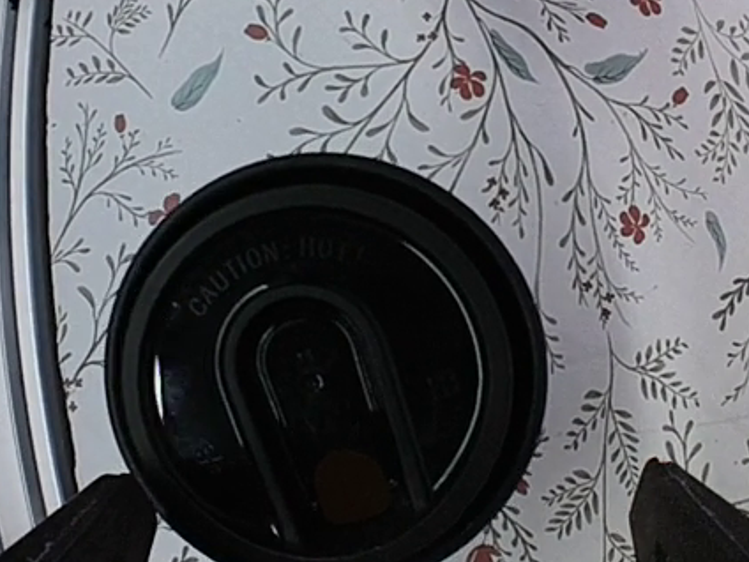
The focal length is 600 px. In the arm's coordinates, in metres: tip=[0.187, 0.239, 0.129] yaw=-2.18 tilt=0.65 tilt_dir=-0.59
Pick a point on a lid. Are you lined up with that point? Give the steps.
Lid: pixel (324, 375)
Where the gripper would land, going straight down: (387, 502)
Offset right in the image ≈ -0.011 m
Offset up in the image ≈ 0.024 m
Image right, in the arm's axes = (cos(yaw), sin(yaw)) = (cos(-2.18), sin(-2.18)) = (-0.572, -0.820)
Image up, in the arm's axes = (-sin(yaw), cos(yaw)) = (0.820, -0.572)
Move = offset right × image right + offset up × image up = -0.011 × (-0.572, -0.820) + 0.024 × (0.820, -0.572) = (0.026, -0.005) m
Goal = tip + move = (0.187, 0.239) + (0.026, -0.005) = (0.213, 0.234) m
Distance to move = √(0.026² + (-0.005)²) = 0.026 m
Lined up (within 0.02 m)? 0.026 ≥ 0.02, so no
